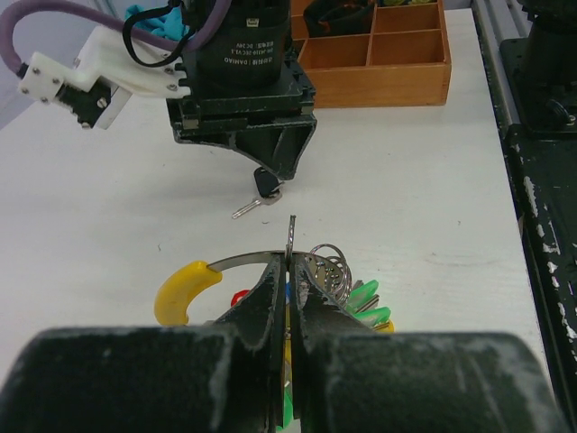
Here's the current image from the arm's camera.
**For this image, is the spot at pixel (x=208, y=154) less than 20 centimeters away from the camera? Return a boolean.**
False

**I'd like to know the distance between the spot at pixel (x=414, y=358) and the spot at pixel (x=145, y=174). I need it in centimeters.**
About 42.0 centimeters.

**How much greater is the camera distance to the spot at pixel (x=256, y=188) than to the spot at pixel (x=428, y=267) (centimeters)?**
About 9.0 centimeters.

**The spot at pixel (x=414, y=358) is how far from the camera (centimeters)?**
About 3.1 centimeters.

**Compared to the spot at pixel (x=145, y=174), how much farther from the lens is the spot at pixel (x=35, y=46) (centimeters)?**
About 20.4 centimeters.

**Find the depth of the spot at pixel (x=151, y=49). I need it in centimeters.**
About 21.8 centimeters.

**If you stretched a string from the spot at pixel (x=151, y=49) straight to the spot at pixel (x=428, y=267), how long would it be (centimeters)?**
About 24.5 centimeters.

